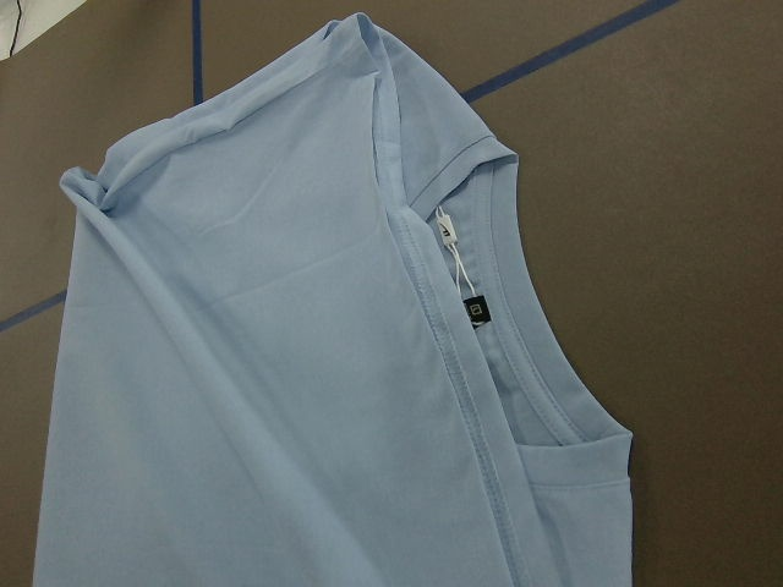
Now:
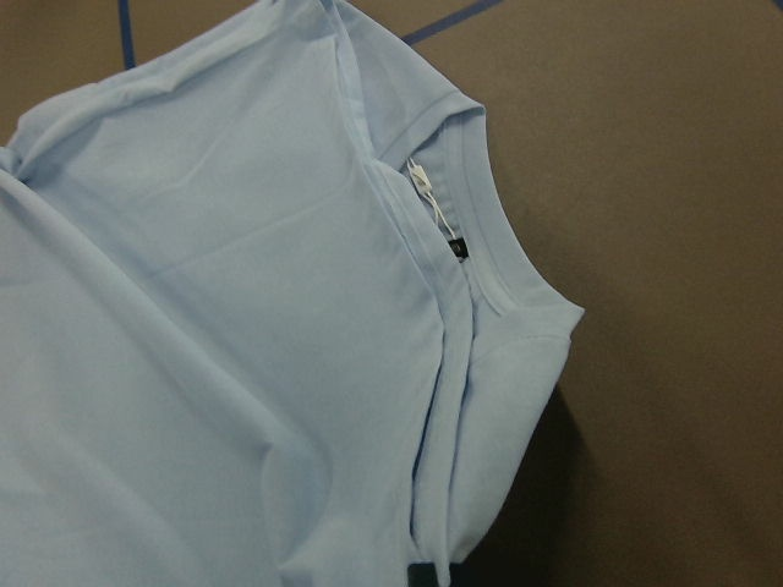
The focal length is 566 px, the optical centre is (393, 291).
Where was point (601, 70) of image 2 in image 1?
[660, 133]
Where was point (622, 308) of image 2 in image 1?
[653, 432]
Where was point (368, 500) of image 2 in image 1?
out of view
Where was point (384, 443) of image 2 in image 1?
[389, 543]
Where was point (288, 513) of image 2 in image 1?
out of view
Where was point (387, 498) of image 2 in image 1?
out of view
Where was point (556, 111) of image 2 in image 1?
[603, 182]
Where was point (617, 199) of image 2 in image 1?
[662, 297]
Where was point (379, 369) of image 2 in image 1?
[392, 461]
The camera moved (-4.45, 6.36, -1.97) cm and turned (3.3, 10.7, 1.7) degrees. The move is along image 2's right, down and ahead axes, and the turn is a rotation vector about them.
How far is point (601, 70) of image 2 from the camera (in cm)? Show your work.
Match in image 1: (660, 133)
Lens distortion: small
With the camera's turn undone = (660, 133) rotated by (-3.3, -10.7, -1.7) degrees = (533, 171)
Shift in y = 171 - 70 = 101 px
Pixels from centre = 171 - 291 = -120 px
Depth = (focal length · move down - pixels from centre · move ahead) / shift = (566 · 6.36 - (-120) · (-1.97)) / 101 = (3599.76 - 236.4) / 101 = 3363.36 / 101 = 33.3 cm
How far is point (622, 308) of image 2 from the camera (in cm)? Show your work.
Match in image 1: (653, 432)
Lens distortion: small
With the camera's turn undone = (653, 432) rotated by (-3.3, -10.7, -1.7) degrees = (541, 451)
Shift in y = 451 - 308 = 143 px
Pixels from centre = 451 - 291 = 160 px
Depth = (focal length · move down - pixels from centre · move ahead) / shift = (566 · 6.36 - 160 · (-1.97)) / 143 = (3599.76 - (-315.2)) / 143 = 3914.96 / 143 = 27.4 cm
